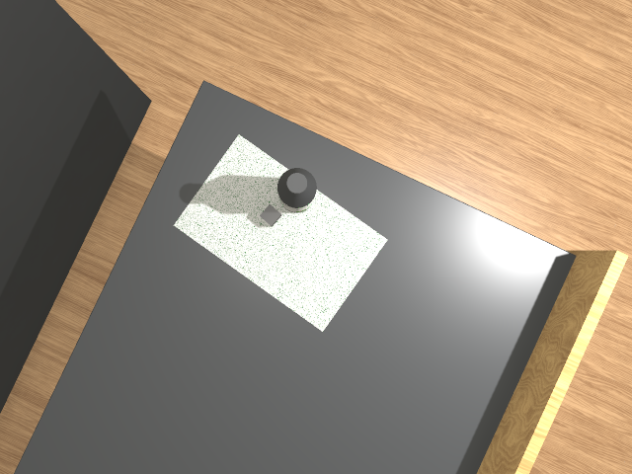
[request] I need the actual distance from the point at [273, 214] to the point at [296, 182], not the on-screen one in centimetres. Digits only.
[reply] 16.1
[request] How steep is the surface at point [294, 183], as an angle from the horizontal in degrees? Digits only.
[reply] 0
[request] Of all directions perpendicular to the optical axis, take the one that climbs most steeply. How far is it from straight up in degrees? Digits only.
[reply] 87
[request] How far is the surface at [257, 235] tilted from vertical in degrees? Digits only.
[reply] 90
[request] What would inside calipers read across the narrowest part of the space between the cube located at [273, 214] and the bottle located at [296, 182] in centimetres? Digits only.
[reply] 1.3
